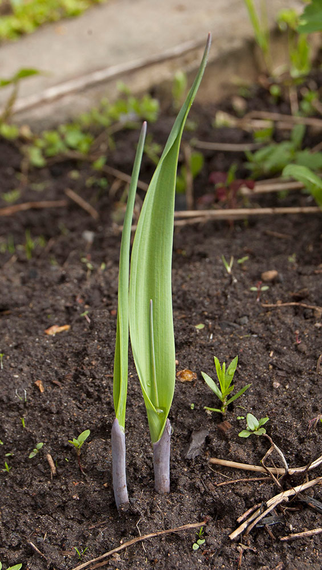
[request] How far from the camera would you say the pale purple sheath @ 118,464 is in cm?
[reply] 25.8
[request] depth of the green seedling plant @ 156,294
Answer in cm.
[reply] 25.4
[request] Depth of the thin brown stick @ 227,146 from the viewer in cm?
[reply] 49.3
